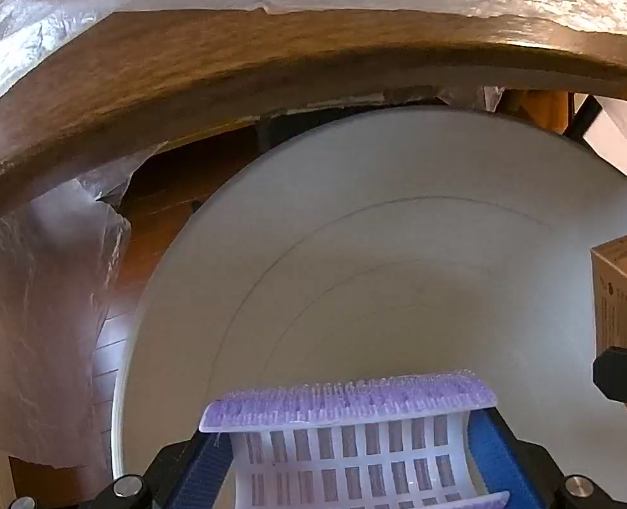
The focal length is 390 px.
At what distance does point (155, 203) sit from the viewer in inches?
40.49

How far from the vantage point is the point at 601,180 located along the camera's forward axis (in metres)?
0.144

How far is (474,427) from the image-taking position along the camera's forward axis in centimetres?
9.0

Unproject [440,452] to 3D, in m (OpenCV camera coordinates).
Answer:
(0.033, 0.051, 0.089)

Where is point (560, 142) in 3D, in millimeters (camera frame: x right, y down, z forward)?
(108, -55, 147)

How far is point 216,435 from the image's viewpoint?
0.089 m

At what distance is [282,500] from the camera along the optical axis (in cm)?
8.5

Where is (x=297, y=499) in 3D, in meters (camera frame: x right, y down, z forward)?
(-0.005, 0.061, 0.085)

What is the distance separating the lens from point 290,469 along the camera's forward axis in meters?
0.089

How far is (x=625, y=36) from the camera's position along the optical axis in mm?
84

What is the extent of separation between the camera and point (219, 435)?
90 millimetres

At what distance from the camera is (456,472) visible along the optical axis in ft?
0.280
